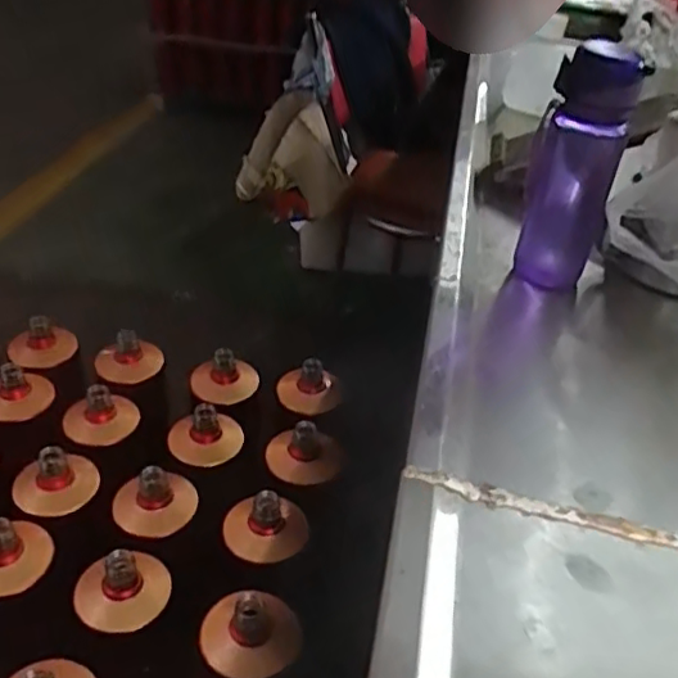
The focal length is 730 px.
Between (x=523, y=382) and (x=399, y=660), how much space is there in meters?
0.349

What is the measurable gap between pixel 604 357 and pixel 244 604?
14.76 inches

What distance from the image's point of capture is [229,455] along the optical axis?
766mm

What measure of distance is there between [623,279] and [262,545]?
50.2cm

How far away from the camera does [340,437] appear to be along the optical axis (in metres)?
0.782

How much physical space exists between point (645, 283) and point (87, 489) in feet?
2.067

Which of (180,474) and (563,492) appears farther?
(180,474)

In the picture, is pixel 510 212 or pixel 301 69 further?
pixel 301 69

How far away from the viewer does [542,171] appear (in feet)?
2.273

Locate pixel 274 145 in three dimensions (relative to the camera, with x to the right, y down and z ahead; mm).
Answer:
(-130, -388, 1446)

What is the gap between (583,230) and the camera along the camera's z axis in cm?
72.0

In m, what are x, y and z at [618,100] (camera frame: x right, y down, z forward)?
(0.260, -0.222, 0.683)

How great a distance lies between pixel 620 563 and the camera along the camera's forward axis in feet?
1.583

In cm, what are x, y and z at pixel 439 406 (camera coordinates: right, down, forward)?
(7.8, 5.3, 57.0)

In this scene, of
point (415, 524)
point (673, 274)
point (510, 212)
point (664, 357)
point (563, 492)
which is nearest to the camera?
point (415, 524)

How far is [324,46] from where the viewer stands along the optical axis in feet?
4.543

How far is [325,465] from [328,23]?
3.102 ft

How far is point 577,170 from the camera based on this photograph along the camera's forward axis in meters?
0.683

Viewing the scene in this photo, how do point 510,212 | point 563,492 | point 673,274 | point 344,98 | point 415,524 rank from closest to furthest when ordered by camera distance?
point 415,524, point 563,492, point 673,274, point 510,212, point 344,98

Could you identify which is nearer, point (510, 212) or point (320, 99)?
point (510, 212)

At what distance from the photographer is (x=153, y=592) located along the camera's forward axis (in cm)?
61.7

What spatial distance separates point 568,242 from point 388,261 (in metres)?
1.097

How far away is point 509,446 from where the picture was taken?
0.633 m
